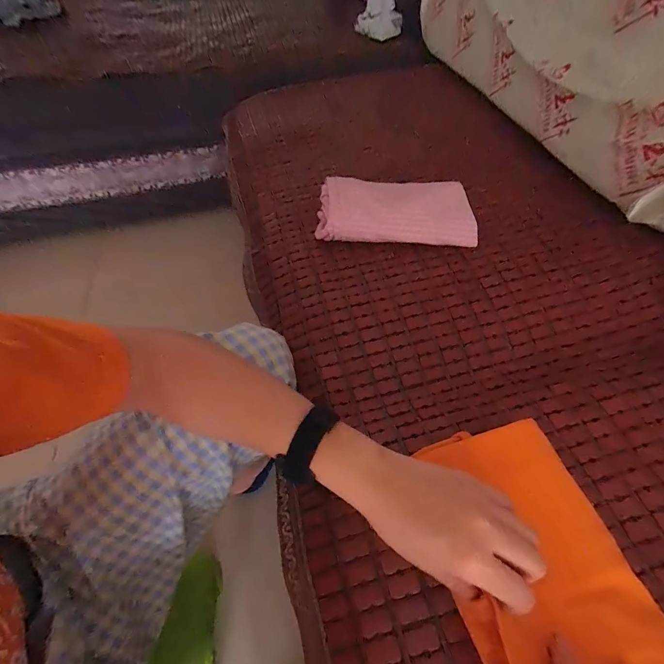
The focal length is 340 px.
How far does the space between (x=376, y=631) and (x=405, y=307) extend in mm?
351

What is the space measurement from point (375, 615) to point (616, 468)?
0.281 meters

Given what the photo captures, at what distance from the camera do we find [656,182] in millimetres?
488

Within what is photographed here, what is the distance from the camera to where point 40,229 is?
1089mm

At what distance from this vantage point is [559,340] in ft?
1.522

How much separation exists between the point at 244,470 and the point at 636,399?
0.643 metres

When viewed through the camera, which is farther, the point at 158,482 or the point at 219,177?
the point at 219,177

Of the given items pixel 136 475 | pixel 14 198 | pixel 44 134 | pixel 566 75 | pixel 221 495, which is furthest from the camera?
pixel 14 198

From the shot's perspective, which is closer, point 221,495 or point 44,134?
point 221,495

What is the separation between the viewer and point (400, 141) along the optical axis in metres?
1.054

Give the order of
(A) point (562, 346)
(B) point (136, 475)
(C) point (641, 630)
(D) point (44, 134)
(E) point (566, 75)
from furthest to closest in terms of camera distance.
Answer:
(D) point (44, 134), (E) point (566, 75), (A) point (562, 346), (B) point (136, 475), (C) point (641, 630)

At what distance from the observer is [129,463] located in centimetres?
33.5

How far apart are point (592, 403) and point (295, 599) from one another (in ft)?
1.244

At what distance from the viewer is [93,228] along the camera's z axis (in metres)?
1.143

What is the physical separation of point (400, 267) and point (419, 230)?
0.236 feet

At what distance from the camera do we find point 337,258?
0.526m

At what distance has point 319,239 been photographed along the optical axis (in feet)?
1.743

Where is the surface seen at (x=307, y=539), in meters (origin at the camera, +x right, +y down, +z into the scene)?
(-0.025, 0.208, 0.339)

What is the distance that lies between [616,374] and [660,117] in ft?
1.218

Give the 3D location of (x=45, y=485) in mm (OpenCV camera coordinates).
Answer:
(-296, 159, 349)

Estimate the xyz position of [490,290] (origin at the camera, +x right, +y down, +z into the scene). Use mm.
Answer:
(228, -60, 488)

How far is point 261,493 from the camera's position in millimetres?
770

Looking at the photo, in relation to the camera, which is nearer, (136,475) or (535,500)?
(535,500)
